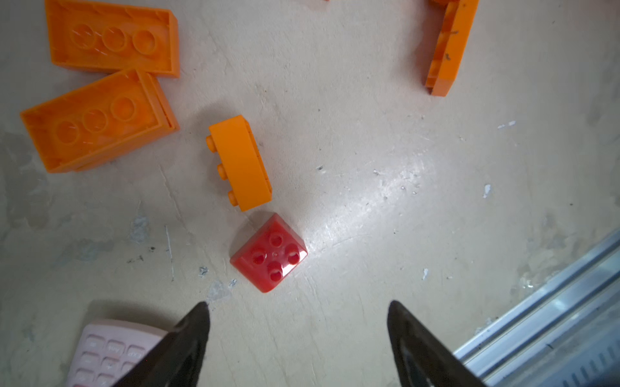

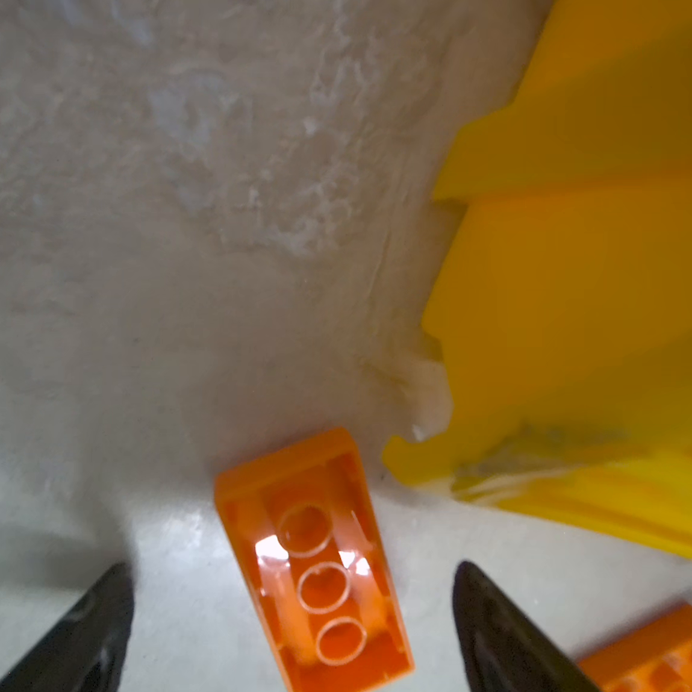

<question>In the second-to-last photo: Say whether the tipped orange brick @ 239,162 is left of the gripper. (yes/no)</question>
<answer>yes</answer>
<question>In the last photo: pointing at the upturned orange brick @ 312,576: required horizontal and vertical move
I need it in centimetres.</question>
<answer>right 0.6 cm; up 0.0 cm</answer>
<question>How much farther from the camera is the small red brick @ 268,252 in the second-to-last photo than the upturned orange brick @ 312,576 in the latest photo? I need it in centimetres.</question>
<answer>4.9 cm</answer>
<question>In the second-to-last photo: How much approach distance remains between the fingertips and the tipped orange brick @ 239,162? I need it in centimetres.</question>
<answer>5.3 cm</answer>
